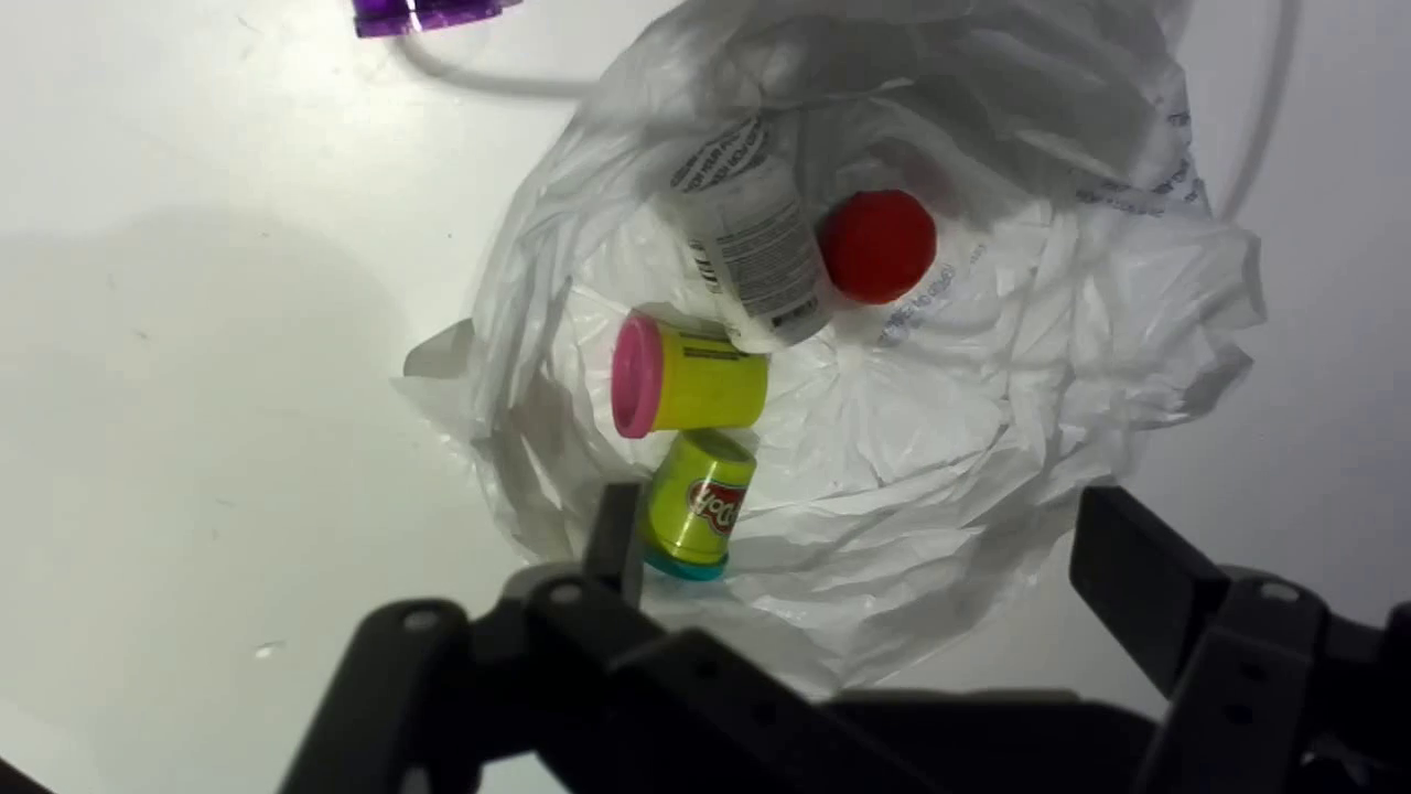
Operator: Please tell me how long the white bottle at pixel (736,202) is. [cm]
Robot: 7.9
Operator: Check whether the white bottle at pixel (736,202) measures more than 1.9 cm from side to side. Return a boolean.
Robot: True
Operator: Find the distance between the pink lid at pixel (639,338) and the camera. [cm]
Robot: 31.6
Operator: How far does the white bottle at pixel (736,202) lie from the point of view of this shot? [cm]
Robot: 27.3
Operator: I'm wondering how far the pink lid at pixel (639,338) is from the white bottle at pixel (736,202). [cm]
Robot: 7.0
